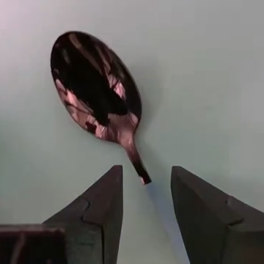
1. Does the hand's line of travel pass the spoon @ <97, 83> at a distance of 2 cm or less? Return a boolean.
false
